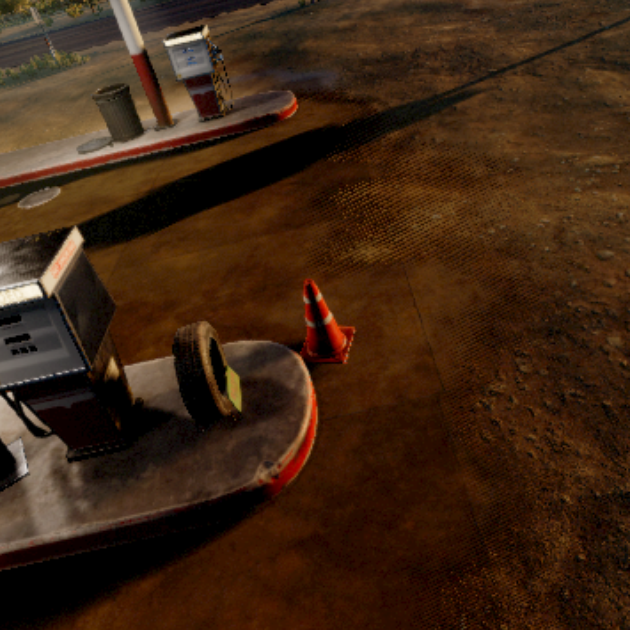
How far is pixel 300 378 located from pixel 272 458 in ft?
2.24

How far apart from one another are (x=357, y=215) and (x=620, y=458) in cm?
394

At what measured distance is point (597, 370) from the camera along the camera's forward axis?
13.3 ft

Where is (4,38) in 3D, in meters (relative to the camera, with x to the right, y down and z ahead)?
(-16.21, -14.50, 28.53)

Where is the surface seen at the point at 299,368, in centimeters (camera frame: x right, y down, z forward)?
(-11, 38, 452)

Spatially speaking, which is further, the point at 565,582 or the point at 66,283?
the point at 66,283

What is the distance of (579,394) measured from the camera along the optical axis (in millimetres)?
3963

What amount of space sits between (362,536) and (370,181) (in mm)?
4662

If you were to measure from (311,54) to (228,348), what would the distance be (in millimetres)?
9769

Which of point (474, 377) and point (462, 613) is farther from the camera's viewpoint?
point (474, 377)

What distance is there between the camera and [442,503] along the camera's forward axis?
3.63m

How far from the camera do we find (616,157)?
241 inches

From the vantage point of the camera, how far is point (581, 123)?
6.95 meters

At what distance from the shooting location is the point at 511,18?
36.5 ft

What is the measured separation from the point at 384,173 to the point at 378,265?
2057 mm

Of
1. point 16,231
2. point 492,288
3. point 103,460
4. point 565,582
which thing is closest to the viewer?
point 565,582

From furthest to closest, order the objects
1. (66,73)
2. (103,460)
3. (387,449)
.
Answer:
(66,73), (103,460), (387,449)

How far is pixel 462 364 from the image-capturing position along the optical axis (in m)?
4.44

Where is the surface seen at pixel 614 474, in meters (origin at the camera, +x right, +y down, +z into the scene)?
(1.79, 0.92, 3.49)

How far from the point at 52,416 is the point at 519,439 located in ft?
10.2

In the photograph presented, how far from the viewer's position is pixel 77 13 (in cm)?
2839

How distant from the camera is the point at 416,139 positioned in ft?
25.6

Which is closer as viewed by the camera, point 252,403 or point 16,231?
point 252,403
